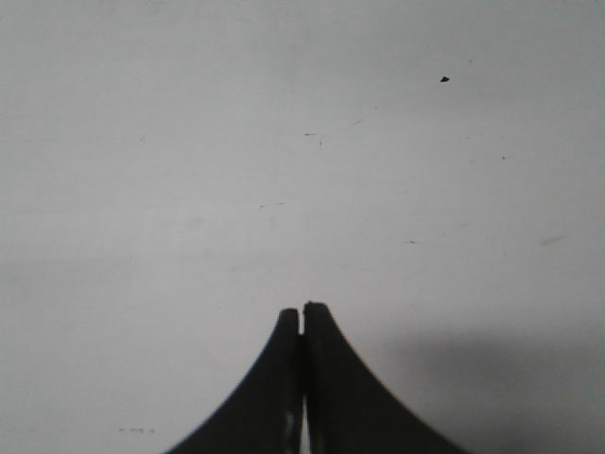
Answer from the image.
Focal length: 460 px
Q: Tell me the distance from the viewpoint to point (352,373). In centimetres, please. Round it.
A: Its depth is about 8 cm.
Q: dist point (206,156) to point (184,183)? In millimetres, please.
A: They're about 23 mm apart.
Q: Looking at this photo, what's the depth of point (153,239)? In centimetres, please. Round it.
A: Estimated at 29 cm.
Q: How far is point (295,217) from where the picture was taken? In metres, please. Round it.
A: 0.29 m, roughly.
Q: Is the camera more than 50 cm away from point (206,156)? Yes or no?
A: no
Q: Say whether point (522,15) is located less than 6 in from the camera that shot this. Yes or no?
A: no
